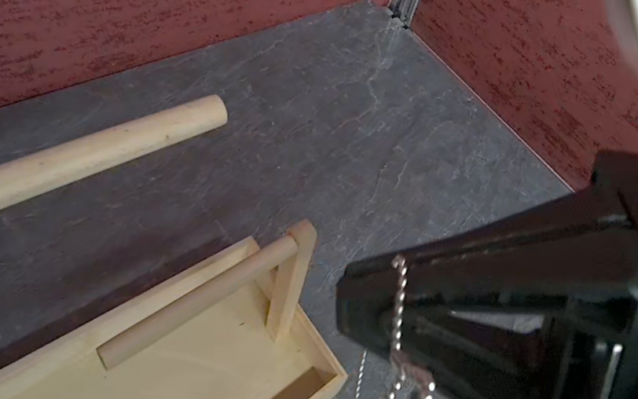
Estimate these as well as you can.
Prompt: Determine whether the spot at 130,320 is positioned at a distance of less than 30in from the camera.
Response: Yes

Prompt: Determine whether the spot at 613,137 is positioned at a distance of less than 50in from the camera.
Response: Yes

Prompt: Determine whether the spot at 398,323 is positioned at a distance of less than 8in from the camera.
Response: Yes

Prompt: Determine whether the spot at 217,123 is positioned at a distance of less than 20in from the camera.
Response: Yes

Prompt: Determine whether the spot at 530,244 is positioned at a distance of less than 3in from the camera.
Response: No

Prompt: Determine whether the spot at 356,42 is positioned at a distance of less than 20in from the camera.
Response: No

